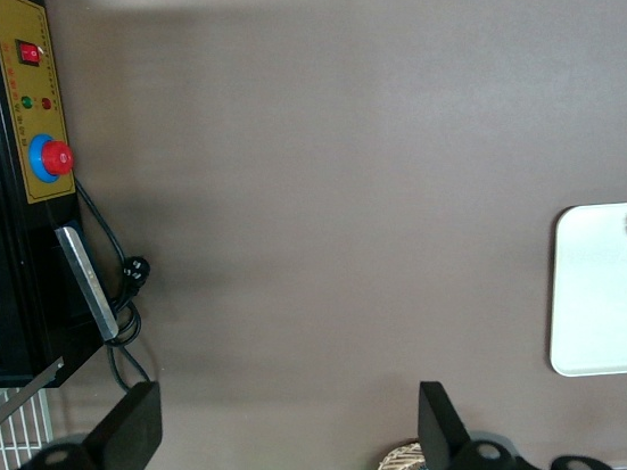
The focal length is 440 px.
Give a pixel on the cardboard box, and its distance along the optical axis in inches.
not in this picture
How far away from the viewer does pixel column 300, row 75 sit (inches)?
21.8 in
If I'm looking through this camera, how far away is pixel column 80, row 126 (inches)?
22.6 in
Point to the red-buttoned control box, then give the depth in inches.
column 33, row 88, 19.6 in
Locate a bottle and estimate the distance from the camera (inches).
not in this picture
